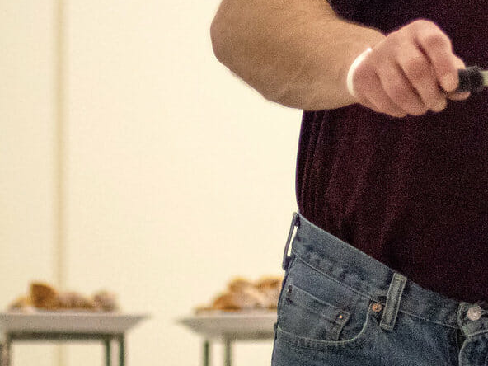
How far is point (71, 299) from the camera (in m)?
4.924
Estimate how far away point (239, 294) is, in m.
4.994
